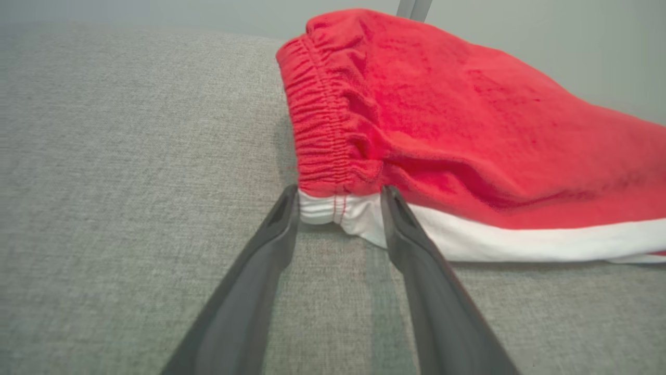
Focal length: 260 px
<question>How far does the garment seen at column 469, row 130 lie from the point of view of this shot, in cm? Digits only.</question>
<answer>11.3</answer>
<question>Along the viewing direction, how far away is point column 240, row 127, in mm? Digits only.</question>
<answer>140</answer>
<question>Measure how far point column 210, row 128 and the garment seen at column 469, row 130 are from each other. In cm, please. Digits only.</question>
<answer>12.9</answer>
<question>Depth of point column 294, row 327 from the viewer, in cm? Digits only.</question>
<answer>8.4</answer>
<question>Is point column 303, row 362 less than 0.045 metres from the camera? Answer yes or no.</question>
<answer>No.</answer>
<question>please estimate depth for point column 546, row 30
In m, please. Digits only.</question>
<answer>0.532</answer>
